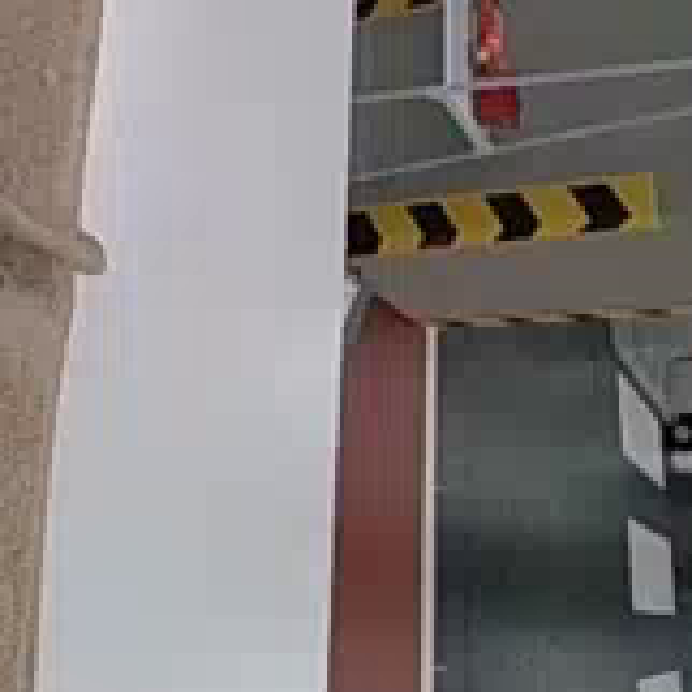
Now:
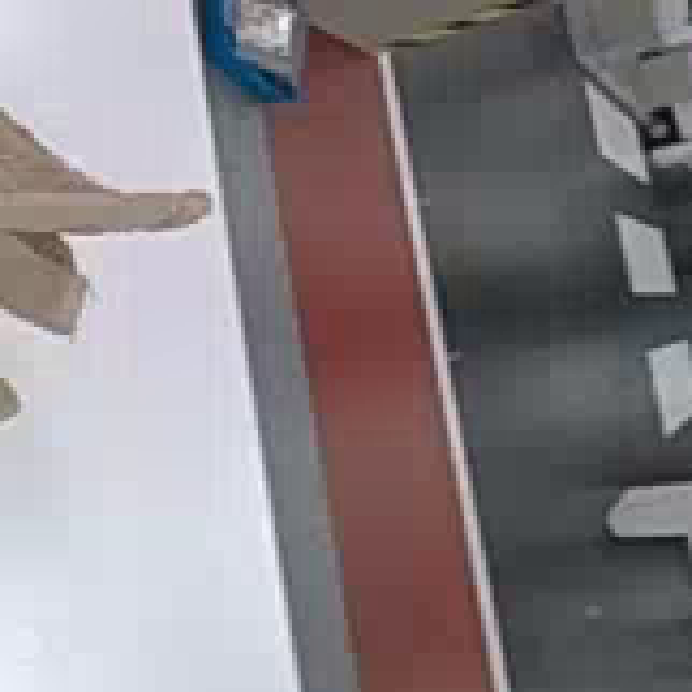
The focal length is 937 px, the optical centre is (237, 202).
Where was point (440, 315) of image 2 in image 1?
[435, 617]
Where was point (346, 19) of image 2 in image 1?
[407, 296]
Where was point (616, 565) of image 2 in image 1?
out of view
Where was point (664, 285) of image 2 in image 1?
[664, 605]
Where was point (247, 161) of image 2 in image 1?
hidden
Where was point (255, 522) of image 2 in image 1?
out of view
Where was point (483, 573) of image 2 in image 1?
out of view
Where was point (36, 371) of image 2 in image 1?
out of view
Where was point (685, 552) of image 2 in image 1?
out of view
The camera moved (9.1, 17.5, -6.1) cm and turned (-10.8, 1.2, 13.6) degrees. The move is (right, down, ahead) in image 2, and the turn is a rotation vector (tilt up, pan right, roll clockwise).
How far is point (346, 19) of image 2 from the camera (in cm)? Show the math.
Same point in image 1: (407, 296)
Lens distortion: small
Corrected for the turn = (407, 296) rotated by (10.8, -1.2, -13.6) degrees = (384, 80)
Shift in y = 80 − 19 = 61 px
Pixels from centre = 80 − 202 = -122 px
Depth = (focal length × move down − pixels from centre × move ahead) ÷ shift = (937 × 17.5 − (-122) × (-6.1)) ÷ 61 = (16397.5 − 744.2) ÷ 61 = 15653.3 ÷ 61 = 256.6 cm
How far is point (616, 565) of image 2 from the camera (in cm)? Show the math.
Same point in image 1: out of view, so can't triangulate
Depth by eye ≈ 418.1 cm
